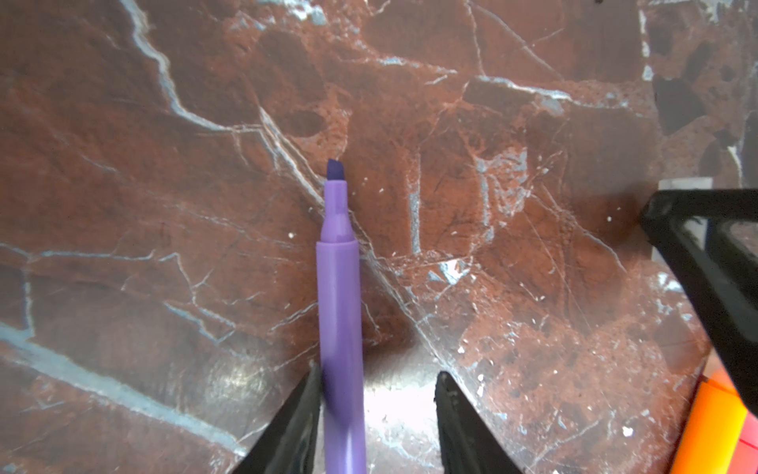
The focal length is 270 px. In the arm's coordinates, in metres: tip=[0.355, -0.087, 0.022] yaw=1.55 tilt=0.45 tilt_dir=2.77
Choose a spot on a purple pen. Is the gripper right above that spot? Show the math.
Purple pen: pixel (340, 295)
Spot straight below the gripper: (369, 368)
Gap right in the picture ~ -0.013 m
Gap up in the picture ~ 0.032 m
Picture right, in the arm's axes = (cos(yaw), sin(yaw)) = (cos(1.55), sin(1.55)) = (0.021, 1.000)
Picture up, in the arm's axes = (-sin(yaw), cos(yaw)) = (-1.000, 0.021)
Move = gap right * picture right + gap up * picture up = -0.013 * (0.021, 1.000) + 0.032 * (-1.000, 0.021) = (-0.032, -0.012) m
Goal = tip + move = (0.355, -0.087) + (-0.032, -0.012) = (0.323, -0.099) m
Distance to move = sqrt((-0.032)**2 + (-0.012)**2) = 0.034 m
Lined up (within 0.02 m)? 0.034 >= 0.02, so no
